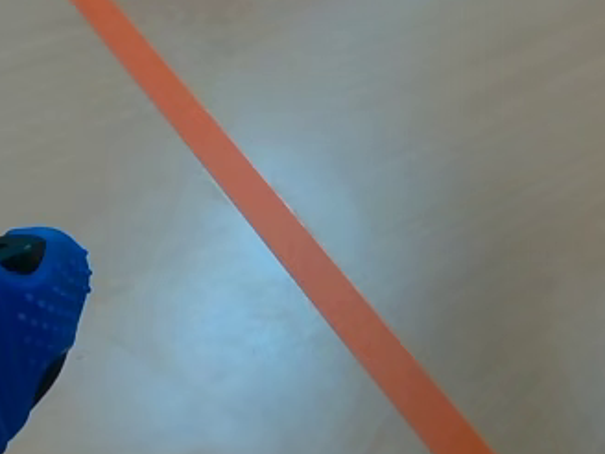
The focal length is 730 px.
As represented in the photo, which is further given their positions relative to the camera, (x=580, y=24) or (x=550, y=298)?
(x=580, y=24)

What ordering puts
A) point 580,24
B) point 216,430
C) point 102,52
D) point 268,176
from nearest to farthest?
point 216,430 → point 268,176 → point 102,52 → point 580,24

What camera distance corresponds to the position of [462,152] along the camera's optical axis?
34.6cm

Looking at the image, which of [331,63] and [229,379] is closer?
[229,379]

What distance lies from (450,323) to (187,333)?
0.347 ft

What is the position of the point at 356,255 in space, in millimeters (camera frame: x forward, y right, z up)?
(309, 23, -12)

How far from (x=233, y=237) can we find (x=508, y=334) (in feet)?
0.40

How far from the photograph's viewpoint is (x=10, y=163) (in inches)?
12.54

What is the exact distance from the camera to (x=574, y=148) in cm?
35.4

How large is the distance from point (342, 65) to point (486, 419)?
0.623ft

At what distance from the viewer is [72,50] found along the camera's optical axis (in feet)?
1.18

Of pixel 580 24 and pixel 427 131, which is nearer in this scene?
pixel 427 131

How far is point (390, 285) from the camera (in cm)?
30.2

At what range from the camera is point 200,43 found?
0.37 m

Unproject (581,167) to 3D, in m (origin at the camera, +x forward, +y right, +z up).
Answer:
(0.348, 0.135, 0.029)

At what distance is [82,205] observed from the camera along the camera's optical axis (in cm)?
31.0

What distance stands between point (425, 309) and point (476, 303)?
0.02m

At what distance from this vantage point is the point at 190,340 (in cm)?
28.0

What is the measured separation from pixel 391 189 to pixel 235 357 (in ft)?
0.35

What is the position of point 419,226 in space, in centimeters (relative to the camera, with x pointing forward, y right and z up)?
(32.0, 5.2, 0.0)

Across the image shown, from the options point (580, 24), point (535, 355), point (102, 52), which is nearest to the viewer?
point (535, 355)

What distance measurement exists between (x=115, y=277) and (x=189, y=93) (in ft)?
0.34

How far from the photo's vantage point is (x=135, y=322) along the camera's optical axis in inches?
11.13
